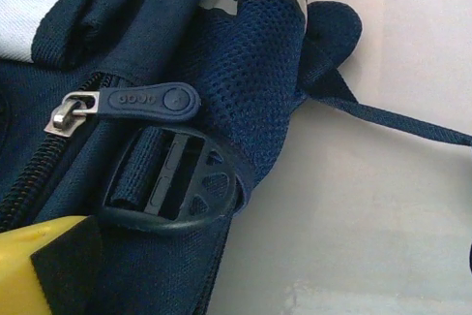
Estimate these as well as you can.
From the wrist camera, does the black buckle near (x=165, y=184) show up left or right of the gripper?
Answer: left
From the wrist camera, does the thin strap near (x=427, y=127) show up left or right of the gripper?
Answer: right
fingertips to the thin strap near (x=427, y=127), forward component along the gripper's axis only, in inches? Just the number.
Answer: 3.6
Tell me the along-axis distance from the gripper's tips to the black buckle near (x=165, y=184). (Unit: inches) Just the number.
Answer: 0.7
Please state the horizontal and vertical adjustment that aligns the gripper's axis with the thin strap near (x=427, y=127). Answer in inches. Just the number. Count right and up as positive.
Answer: (2.7, -0.9)
